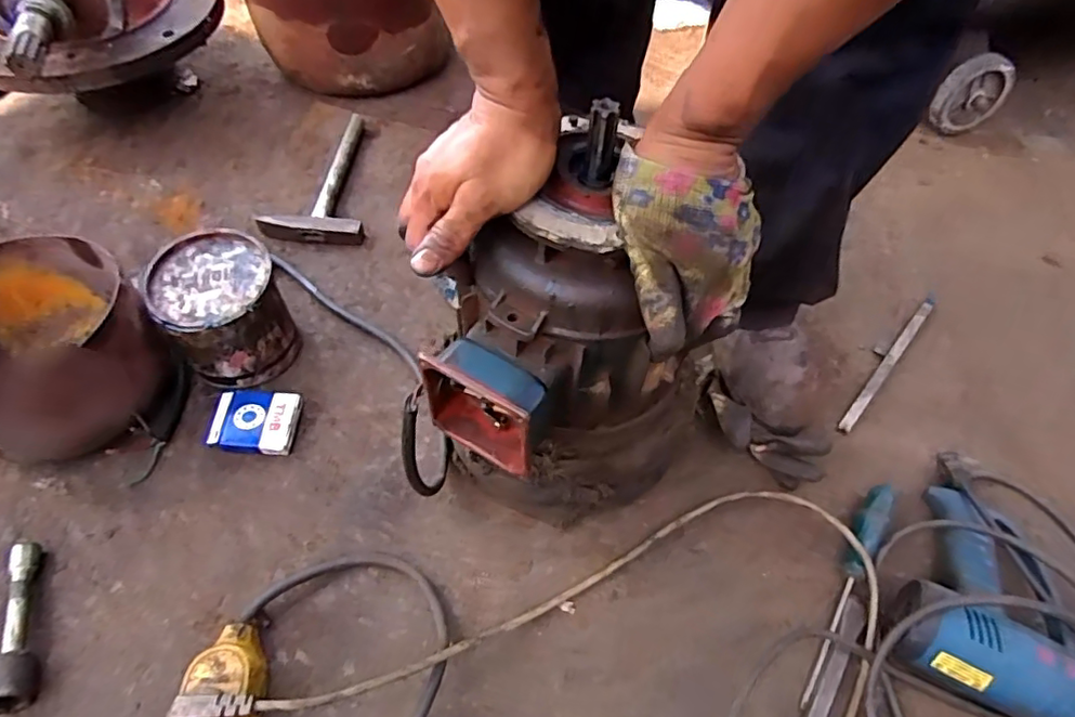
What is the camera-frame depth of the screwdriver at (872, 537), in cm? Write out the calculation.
Opposite edges: (872, 487), (809, 702)
True span across the line of sight ~ 20.7 cm
Span in the image = sqrt((872 - 809)**2 + (702 - 487)**2) = 224 px
Focal length ~ 620 px
Depth = focal length * true span / span in the image = 620 * 20.7 / 224 = 57.3 cm
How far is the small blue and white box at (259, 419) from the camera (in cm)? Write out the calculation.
Opposite edges: (208, 425), (299, 425)
True span across the line of sight ~ 9.4 cm
Span in the image = 299 - 208 = 91 px
Depth = focal length * true span / span in the image = 620 * 9.4 / 91 = 64.0 cm
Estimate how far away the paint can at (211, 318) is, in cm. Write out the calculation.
Opposite edges: (192, 233), (246, 388)
True span across the line of sight ~ 17.6 cm
Span in the image = sqrt((246 - 192)**2 + (388 - 233)**2) = 164 px
Depth = focal length * true span / span in the image = 620 * 17.6 / 164 = 66.5 cm
